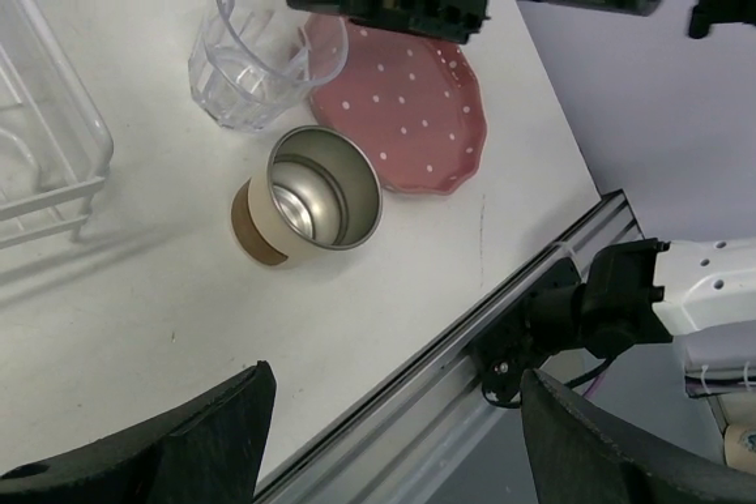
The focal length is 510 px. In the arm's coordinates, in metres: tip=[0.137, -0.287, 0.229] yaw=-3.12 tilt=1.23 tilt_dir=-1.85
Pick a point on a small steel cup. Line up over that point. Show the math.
Small steel cup: at (311, 205)
Going straight down, the gripper lands at: (176, 407)
Gap right in the picture ≈ 0.071 m
Gap up in the picture ≈ 0.149 m
Picture right, in the arm's axes = (cos(yaw), sin(yaw)) = (cos(-3.12), sin(-3.12)) = (-1.000, -0.022)
Picture up, in the arm's axes = (-sin(yaw), cos(yaw)) = (0.022, -1.000)
Move = gap right * picture right + gap up * picture up = 0.071 * (-1.000, -0.022) + 0.149 * (0.022, -1.000) = (-0.068, -0.151) m
Goal = tip + move = (0.137, -0.287) + (-0.068, -0.151) = (0.069, -0.438) m
Length of the move = sqrt((-0.068)^2 + (-0.151)^2) = 0.166 m
Lined up already (within 0.02 m)? 0.166 >= 0.02, so no
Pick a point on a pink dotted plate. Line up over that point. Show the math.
Pink dotted plate: at (405, 98)
Going straight down, the gripper lands at: (176, 407)
Gap right in the picture ≈ 0.157 m
Gap up in the picture ≈ 0.283 m
Picture right, in the arm's axes = (cos(yaw), sin(yaw)) = (cos(-3.12), sin(-3.12)) = (-1.000, -0.022)
Picture up, in the arm's axes = (-sin(yaw), cos(yaw)) = (0.022, -1.000)
Move = gap right * picture right + gap up * picture up = 0.157 * (-1.000, -0.022) + 0.283 * (0.022, -1.000) = (-0.151, -0.286) m
Goal = tip + move = (0.137, -0.287) + (-0.151, -0.286) = (-0.014, -0.573) m
Length of the move = sqrt((-0.151)^2 + (-0.286)^2) = 0.323 m
Lined up already (within 0.02 m)? 0.323 >= 0.02, so no
